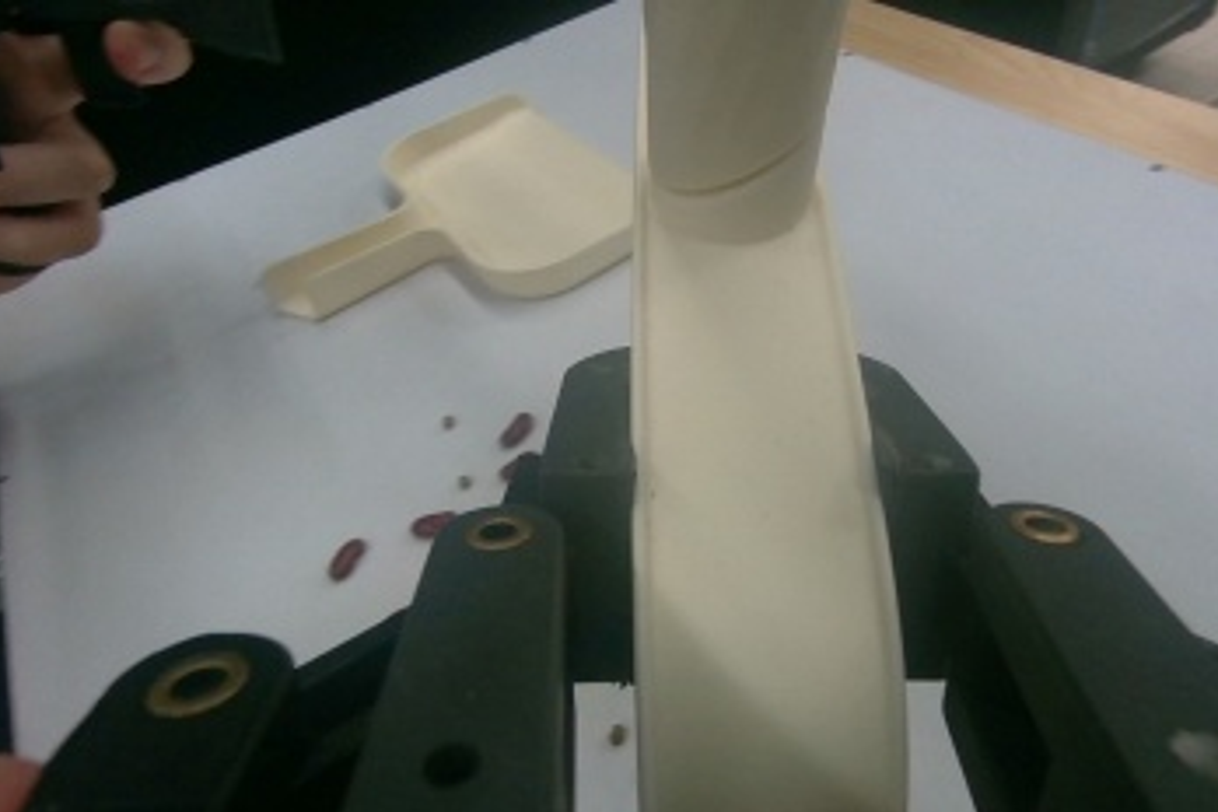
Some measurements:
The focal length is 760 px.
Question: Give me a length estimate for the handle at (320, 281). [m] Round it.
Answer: About 0.08 metres, I think.

